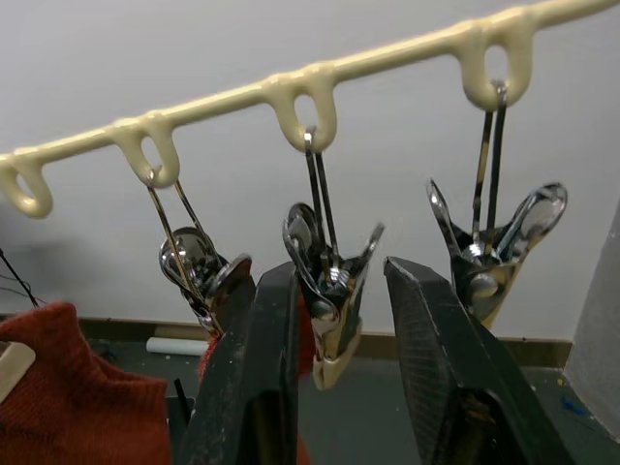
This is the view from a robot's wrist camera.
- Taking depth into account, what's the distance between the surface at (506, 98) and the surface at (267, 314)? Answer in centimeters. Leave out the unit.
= 9.7
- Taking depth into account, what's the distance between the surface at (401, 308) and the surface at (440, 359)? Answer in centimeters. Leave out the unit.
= 2.7
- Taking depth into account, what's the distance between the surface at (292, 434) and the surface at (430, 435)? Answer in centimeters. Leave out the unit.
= 2.7
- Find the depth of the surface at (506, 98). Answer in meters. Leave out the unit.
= 0.114
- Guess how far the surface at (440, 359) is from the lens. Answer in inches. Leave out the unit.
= 2.6
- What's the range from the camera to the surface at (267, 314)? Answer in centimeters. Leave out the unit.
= 7.5
